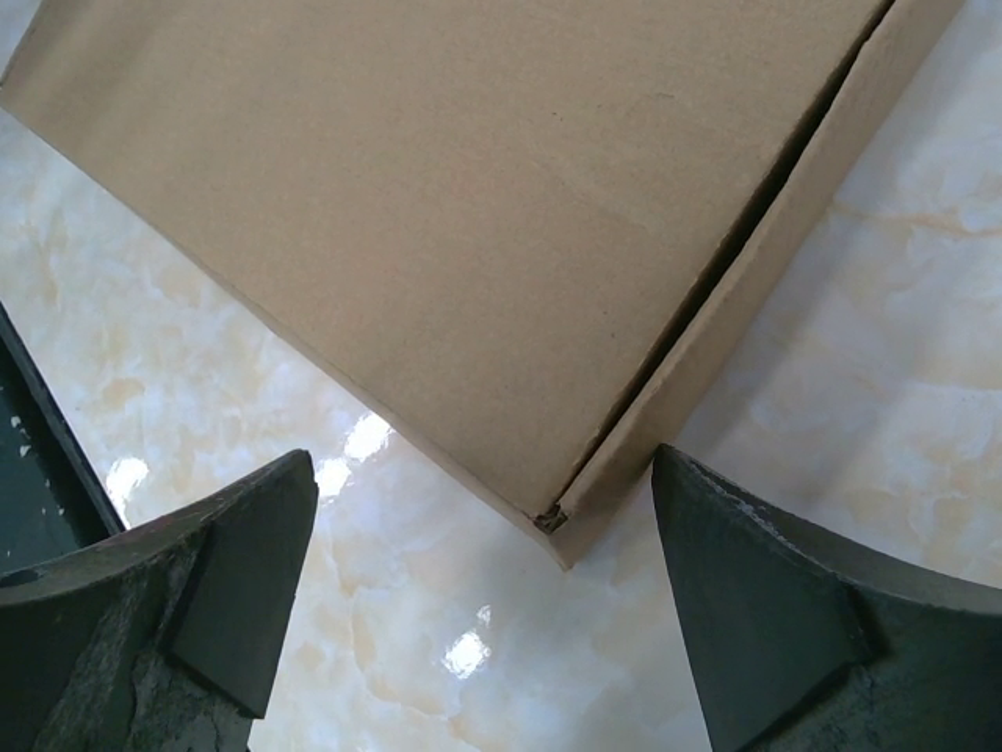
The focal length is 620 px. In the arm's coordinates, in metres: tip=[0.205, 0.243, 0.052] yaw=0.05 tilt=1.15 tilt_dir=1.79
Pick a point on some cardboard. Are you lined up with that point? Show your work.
Cardboard: at (520, 215)
Where the gripper would land if lowered straight down: (485, 464)
Gap right in the picture: about 0.016 m
Gap up in the picture: about 0.052 m
Picture right, in the arm's axes = (cos(yaw), sin(yaw)) = (cos(0.05), sin(0.05)) = (0.999, 0.050)
Picture up, in the arm's axes = (-sin(yaw), cos(yaw)) = (-0.050, 0.999)
Move = gap right * picture right + gap up * picture up = 0.016 * (0.999, 0.050) + 0.052 * (-0.050, 0.999) = (0.013, 0.053) m
Target = tip + move = (0.205, 0.243) + (0.013, 0.053) = (0.218, 0.296) m
Distance to move = sqrt(0.013^2 + 0.053^2) = 0.055 m
Lined up (within 0.02 m)? 0.055 >= 0.02, so no
